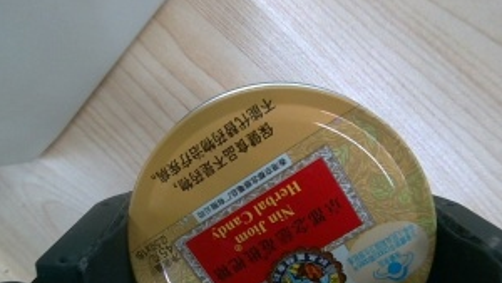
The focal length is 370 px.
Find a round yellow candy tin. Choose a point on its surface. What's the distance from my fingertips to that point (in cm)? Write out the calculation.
Where the fingertips would meet: at (272, 215), depth ≈ 11.2 cm
Round yellow candy tin: at (281, 221), depth ≈ 7.7 cm
Forward = object depth - fingertip depth = 7.7 - 11.2 = -3.5 cm
Right of the fingertips ≈ -0.1 cm
Down from the fingertips ≈ -0.1 cm
Distance = √(forward² + right² + down²) = √((-3.5)² + (-0.1)² + (-0.1)²) = 3.5 cm
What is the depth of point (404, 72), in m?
0.17
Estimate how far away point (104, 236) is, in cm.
7.3
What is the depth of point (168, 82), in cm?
18.0
